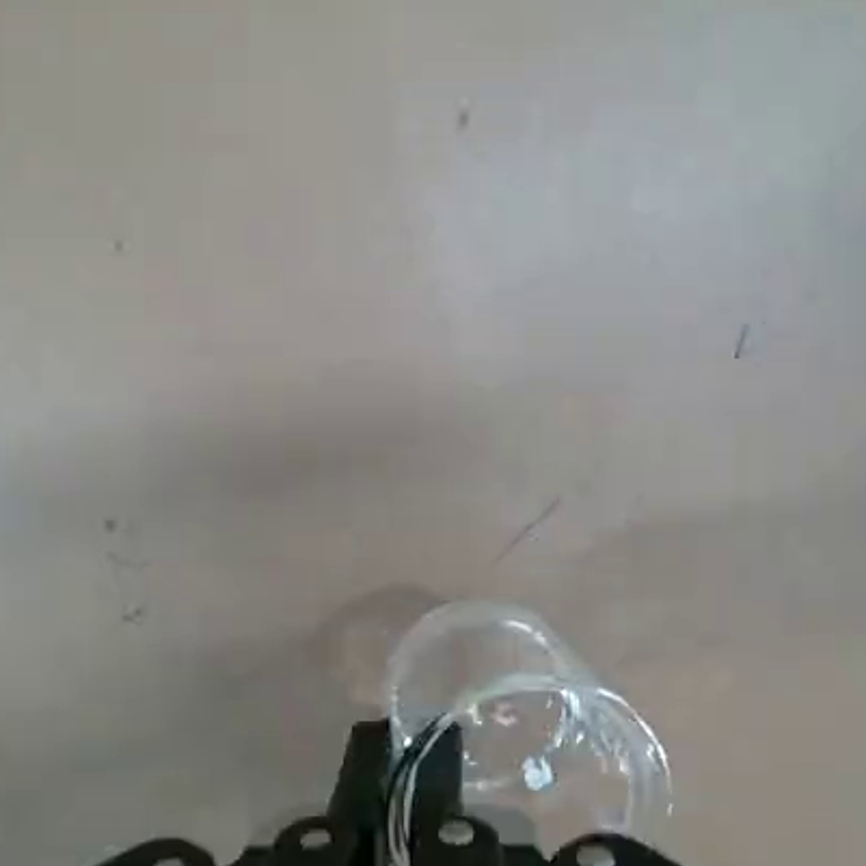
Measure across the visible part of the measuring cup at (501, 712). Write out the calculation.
True span: about 9.5 cm
Opposite edges: (408, 638), (651, 833)
Span in the image = sqrt((651 - 408)^2 + (833 - 638)^2) = 312 px
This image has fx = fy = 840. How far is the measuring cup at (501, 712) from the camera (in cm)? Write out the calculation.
Distance = focal length * true span / span in the image = 840 * 9.5 / 312 = 25.6 cm
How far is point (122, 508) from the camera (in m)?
0.250
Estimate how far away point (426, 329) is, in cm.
24.0
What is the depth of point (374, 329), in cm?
24.0
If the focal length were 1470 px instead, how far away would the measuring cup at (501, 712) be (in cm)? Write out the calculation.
Distance = focal length * true span / span in the image = 1470 * 9.5 / 312 = 44.8 cm
